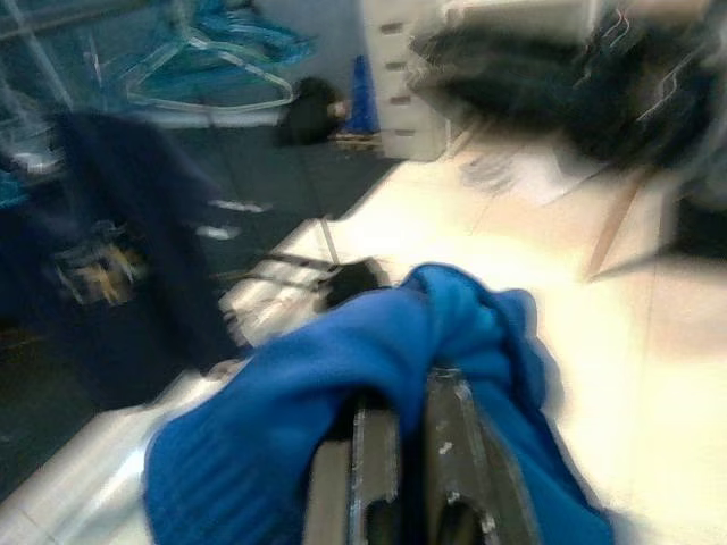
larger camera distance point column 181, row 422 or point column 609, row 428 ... point column 609, row 428
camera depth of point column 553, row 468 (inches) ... 4
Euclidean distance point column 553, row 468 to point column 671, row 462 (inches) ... 37
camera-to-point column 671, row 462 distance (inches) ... 33
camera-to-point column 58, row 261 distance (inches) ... 25
